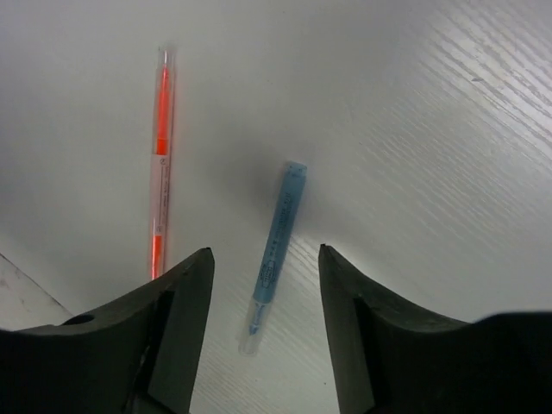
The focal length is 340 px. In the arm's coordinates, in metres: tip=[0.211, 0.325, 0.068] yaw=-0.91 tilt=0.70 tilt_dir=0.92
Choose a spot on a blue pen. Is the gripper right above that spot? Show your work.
Blue pen: pixel (273, 255)
Going straight down, the gripper lands at: (283, 230)
Gap right in the image ≈ -0.005 m
Gap up in the image ≈ -0.015 m
Image right, in the arm's axes = (cos(yaw), sin(yaw)) = (cos(-0.91), sin(-0.91)) = (0.614, -0.790)
Image up, in the arm's axes = (-sin(yaw), cos(yaw)) = (0.790, 0.614)
Move = gap right × image right + gap up × image up = -0.005 × (0.614, -0.790) + (-0.015) × (0.790, 0.614) = (-0.015, -0.005) m
Goal = tip + move = (0.211, 0.325) + (-0.015, -0.005) = (0.196, 0.320) m
Length of the move = √((-0.015)² + (-0.005)²) = 0.016 m
Lined up (within 0.02 m)? 0.016 < 0.02, so yes
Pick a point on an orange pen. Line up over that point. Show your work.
Orange pen: pixel (159, 164)
Going straight down, the gripper lands at: (283, 230)
Gap right in the image ≈ -0.071 m
Gap up in the image ≈ 0.036 m
Image right, in the arm's axes = (cos(yaw), sin(yaw)) = (cos(-0.91), sin(-0.91)) = (0.614, -0.790)
Image up, in the arm's axes = (-sin(yaw), cos(yaw)) = (0.790, 0.614)
Move = gap right × image right + gap up × image up = -0.071 × (0.614, -0.790) + 0.036 × (0.790, 0.614) = (-0.015, 0.078) m
Goal = tip + move = (0.211, 0.325) + (-0.015, 0.078) = (0.196, 0.403) m
Length of the move = √((-0.015)² + 0.078²) = 0.079 m
Lined up before the move (within 0.02 m)? 0.079 ≥ 0.02, so no
